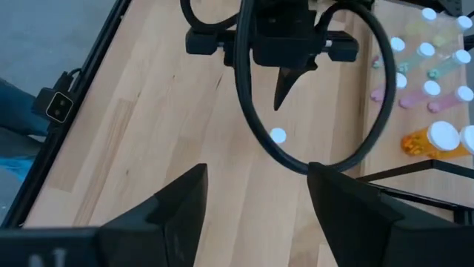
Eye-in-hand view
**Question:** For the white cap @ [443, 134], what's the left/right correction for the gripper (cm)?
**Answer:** 30.1 to the right

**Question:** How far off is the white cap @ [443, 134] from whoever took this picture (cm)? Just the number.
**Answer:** 35.7

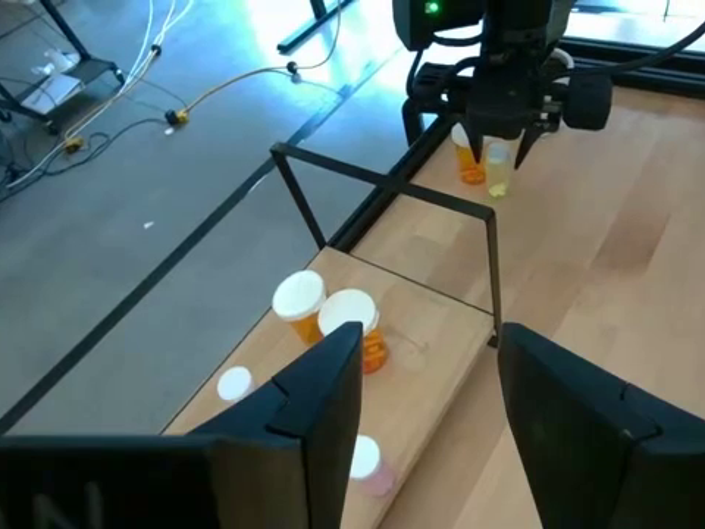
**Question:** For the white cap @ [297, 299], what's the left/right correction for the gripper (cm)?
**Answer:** 8.2 to the left

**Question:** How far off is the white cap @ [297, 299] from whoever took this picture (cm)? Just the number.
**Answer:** 37.7

